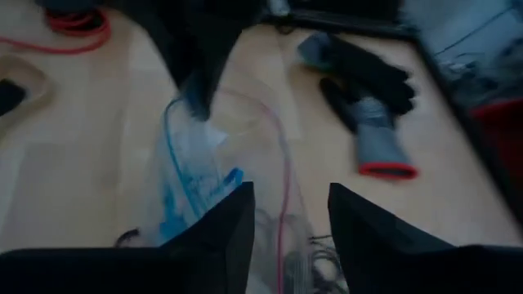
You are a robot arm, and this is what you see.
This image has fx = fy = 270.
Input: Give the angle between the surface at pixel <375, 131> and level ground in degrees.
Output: ~8 deg.
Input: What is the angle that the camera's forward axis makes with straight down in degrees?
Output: ~33 deg.
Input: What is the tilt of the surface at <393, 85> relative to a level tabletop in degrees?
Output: ~12 deg.
